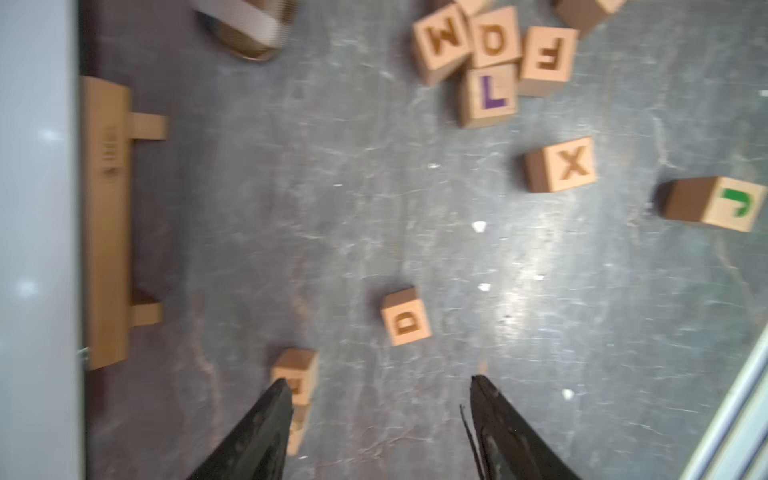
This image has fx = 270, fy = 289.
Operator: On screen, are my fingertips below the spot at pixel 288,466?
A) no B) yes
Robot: A)
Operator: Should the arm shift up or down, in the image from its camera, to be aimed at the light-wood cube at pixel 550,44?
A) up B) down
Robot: A)
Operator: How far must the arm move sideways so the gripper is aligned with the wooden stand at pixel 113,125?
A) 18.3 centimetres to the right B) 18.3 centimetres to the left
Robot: B)
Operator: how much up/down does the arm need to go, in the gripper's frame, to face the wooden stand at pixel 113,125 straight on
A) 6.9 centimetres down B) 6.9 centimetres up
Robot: B)
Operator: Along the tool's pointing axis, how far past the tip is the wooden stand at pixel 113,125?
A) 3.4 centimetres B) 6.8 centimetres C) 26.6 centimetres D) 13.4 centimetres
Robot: D)
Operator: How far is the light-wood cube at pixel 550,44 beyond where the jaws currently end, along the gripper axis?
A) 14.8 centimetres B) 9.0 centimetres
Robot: A)
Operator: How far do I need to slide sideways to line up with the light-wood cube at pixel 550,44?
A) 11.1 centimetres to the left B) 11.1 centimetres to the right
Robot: B)
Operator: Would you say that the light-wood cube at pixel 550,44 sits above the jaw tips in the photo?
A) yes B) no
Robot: A)
